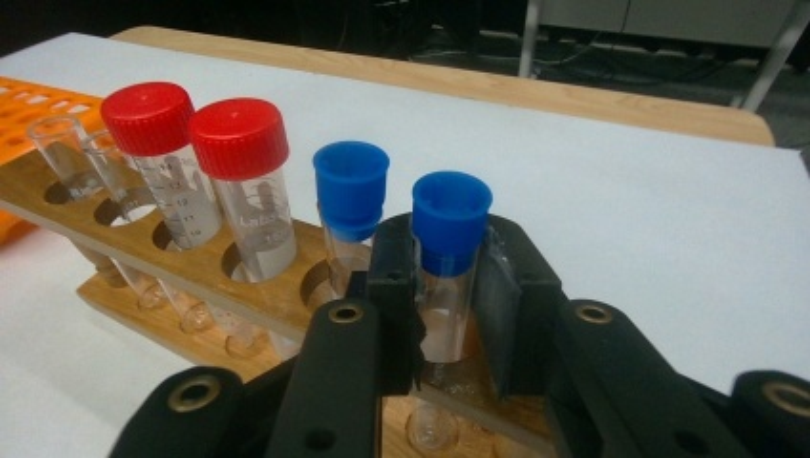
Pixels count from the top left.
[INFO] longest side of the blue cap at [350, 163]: 2.0 centimeters
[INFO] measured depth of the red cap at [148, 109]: 10.0 centimeters
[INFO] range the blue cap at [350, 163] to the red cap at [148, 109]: 5.8 centimeters
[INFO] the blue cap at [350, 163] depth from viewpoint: 7.9 centimeters
